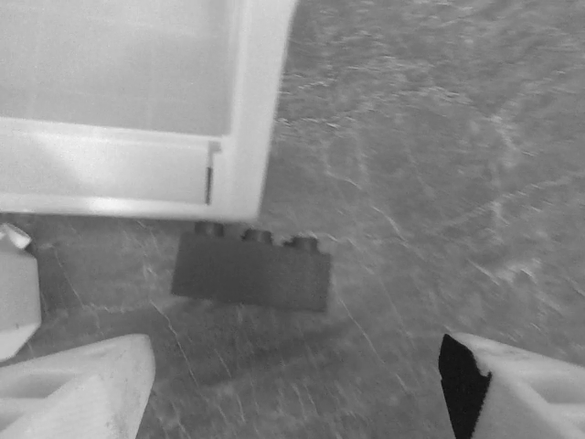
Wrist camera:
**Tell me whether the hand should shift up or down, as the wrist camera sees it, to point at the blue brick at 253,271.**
up

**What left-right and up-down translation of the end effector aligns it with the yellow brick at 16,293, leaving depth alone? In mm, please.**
left 86 mm, up 3 mm

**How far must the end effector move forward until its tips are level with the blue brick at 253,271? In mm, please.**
22 mm

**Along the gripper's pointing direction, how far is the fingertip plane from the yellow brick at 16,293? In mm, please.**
19 mm

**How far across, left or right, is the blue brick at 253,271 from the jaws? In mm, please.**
left 12 mm

